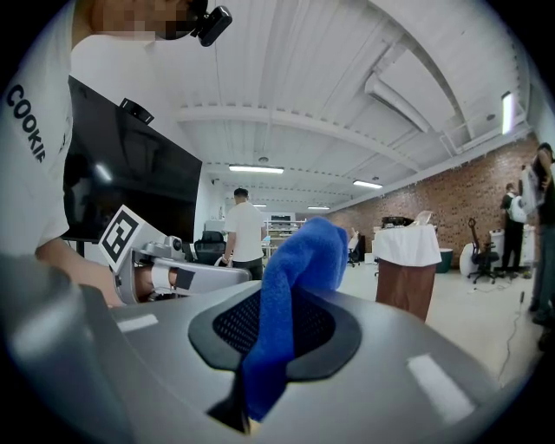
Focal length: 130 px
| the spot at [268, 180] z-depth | 419 centimetres |
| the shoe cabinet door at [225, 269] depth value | not in the image |
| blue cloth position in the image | [293, 269] |
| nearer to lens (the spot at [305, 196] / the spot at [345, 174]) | the spot at [345, 174] |
